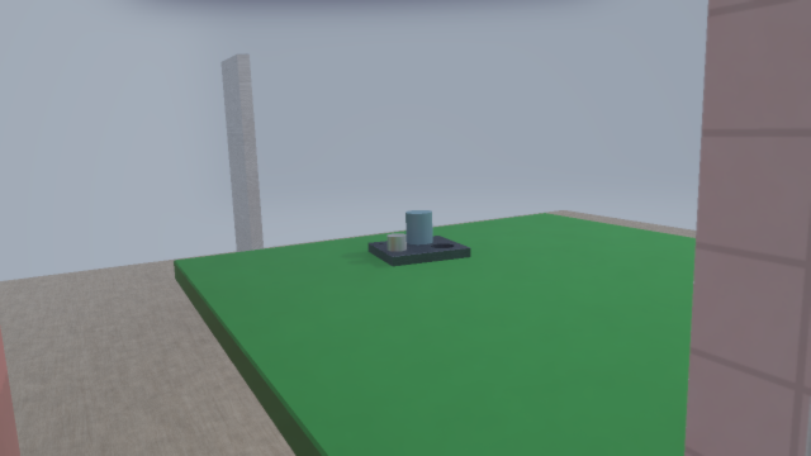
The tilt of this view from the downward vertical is 80 deg.
